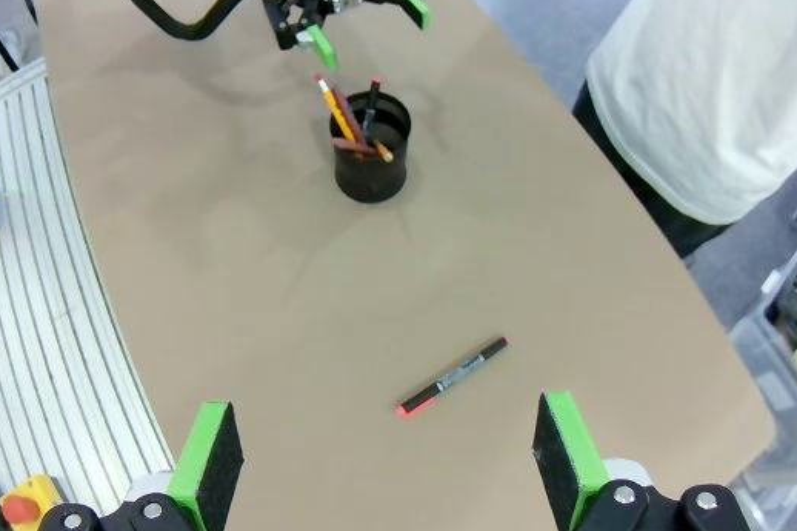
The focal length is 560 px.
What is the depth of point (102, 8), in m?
0.750
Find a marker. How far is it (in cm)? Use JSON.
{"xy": [454, 374], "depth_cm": 54.6}
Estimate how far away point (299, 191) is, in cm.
63.0
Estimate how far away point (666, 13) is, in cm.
59.7
